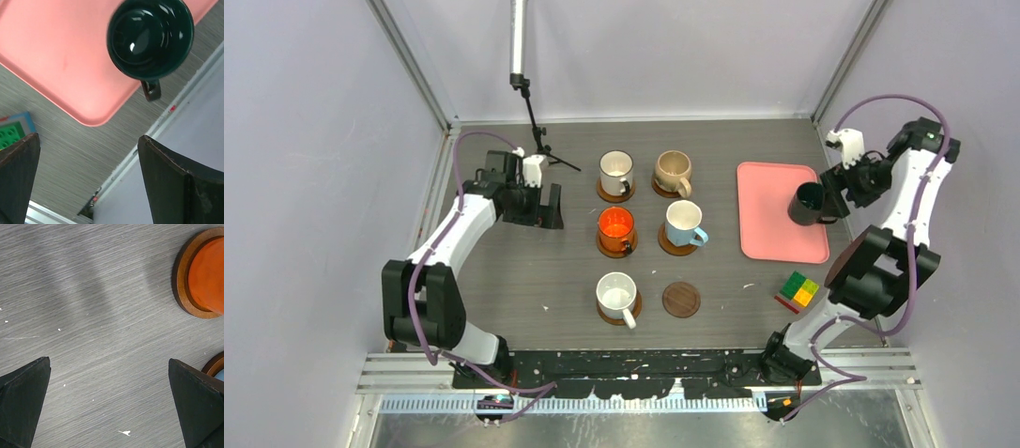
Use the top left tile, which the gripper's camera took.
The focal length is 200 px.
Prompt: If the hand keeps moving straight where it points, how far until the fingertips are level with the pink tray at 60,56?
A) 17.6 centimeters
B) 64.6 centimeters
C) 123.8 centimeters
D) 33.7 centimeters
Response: A)

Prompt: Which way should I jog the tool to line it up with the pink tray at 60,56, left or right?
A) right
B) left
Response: B)

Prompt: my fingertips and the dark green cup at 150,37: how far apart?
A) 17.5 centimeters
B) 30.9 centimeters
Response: A)

